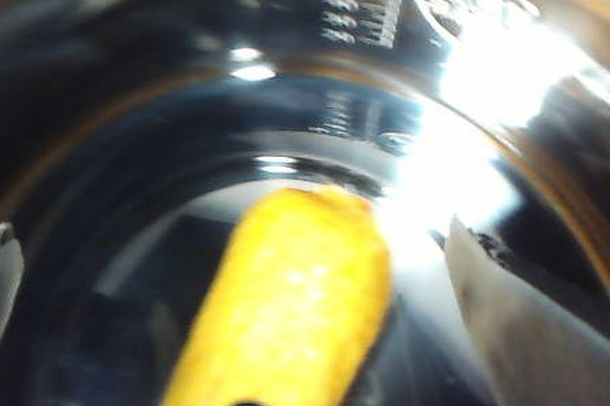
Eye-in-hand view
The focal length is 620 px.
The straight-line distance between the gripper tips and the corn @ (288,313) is 1.6 in.
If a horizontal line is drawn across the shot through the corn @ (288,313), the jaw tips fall above it.
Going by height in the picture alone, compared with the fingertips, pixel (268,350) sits lower.
